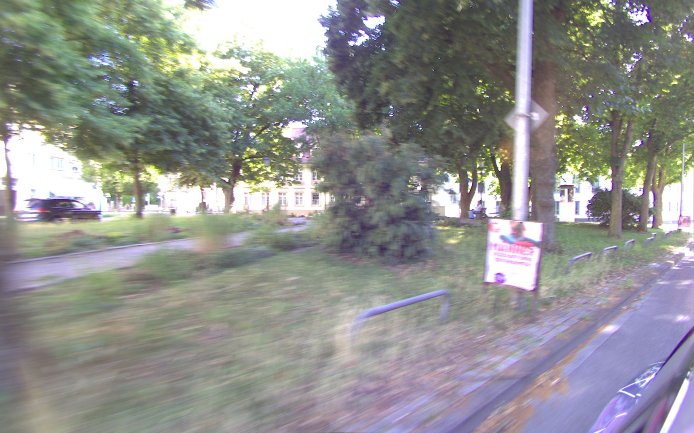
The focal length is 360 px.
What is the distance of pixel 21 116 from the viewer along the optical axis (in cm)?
955

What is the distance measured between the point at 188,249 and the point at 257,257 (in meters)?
1.18

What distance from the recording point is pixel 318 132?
697 centimetres

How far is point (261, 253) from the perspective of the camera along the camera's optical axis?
628cm

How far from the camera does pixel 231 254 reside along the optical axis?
5.62 metres

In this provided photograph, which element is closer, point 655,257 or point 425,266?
point 425,266

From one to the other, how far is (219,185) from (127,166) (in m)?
10.2

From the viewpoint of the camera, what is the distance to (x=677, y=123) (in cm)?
1971

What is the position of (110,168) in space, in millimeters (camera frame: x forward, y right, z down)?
(18148, -11722, -2149)

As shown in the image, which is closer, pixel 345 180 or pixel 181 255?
pixel 181 255

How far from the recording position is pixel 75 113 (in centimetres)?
1065

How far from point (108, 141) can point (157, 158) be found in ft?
15.3

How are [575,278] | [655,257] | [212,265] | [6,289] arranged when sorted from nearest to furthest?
[6,289]
[212,265]
[575,278]
[655,257]

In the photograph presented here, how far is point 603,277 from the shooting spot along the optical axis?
290 inches

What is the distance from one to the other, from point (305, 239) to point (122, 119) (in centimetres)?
970

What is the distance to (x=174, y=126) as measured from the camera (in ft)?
56.8

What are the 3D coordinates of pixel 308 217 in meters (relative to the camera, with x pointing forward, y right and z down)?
(11.57, -1.10, 0.16)

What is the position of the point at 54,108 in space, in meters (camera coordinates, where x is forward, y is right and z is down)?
(9.49, -7.61, -2.64)

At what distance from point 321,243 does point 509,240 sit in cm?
417

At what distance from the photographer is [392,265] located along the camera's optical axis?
6644 mm

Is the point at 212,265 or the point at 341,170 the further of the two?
the point at 341,170

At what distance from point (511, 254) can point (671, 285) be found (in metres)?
5.52

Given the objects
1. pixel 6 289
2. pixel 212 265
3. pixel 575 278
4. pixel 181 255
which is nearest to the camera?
pixel 6 289
